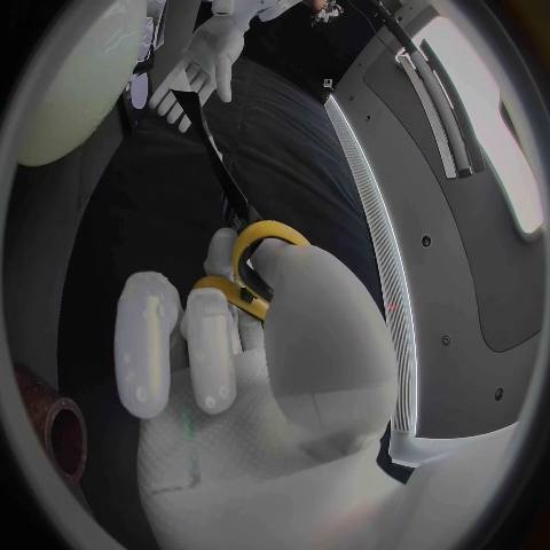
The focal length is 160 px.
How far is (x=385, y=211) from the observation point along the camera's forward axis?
1.145m

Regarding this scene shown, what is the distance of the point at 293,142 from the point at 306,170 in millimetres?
248

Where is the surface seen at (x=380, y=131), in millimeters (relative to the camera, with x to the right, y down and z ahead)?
(1198, -1246, 1146)

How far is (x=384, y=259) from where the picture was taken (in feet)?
3.745

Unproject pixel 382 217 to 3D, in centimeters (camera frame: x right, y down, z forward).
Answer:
(103.2, -42.4, 117.6)

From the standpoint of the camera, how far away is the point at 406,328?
0.914 m

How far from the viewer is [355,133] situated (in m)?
1.433

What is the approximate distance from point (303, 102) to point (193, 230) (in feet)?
6.940

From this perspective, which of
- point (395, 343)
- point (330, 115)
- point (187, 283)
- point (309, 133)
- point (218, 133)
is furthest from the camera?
point (330, 115)

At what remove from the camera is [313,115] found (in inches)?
60.59

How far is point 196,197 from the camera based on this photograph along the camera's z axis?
0.565 metres

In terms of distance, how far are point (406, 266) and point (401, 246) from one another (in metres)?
0.139

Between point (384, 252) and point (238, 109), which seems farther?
point (384, 252)

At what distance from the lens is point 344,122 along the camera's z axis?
1.577 metres

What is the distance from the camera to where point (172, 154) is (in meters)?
0.545

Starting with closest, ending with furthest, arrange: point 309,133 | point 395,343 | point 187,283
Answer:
point 187,283
point 395,343
point 309,133

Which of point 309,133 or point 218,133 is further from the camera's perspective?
point 309,133

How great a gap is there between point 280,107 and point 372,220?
1263 millimetres

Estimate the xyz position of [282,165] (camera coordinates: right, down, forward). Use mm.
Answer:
(77, -565, 908)

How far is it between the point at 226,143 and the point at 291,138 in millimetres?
627

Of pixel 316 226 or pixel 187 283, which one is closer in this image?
pixel 187 283

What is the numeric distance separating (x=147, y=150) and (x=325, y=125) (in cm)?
208.1

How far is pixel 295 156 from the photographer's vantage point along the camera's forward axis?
1.016 meters
